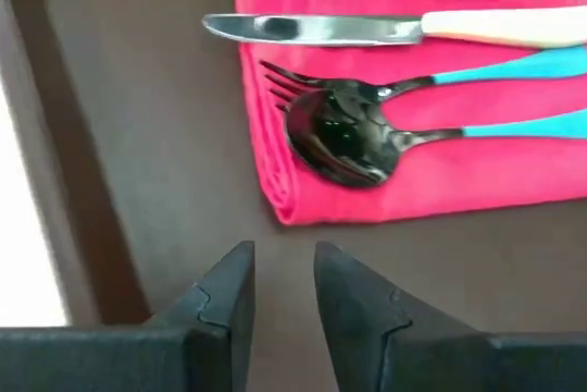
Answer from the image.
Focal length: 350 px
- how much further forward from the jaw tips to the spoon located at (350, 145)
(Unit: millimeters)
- 45 mm
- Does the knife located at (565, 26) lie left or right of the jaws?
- right
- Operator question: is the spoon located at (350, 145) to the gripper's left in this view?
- nope
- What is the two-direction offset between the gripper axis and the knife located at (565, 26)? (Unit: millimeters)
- 153 mm right; 78 mm up
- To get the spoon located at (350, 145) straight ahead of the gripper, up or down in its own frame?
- up
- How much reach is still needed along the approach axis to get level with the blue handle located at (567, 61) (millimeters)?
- 105 mm
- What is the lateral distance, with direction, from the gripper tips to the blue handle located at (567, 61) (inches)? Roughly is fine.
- 6 in right
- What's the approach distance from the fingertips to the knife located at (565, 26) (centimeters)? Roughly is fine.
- 11 cm
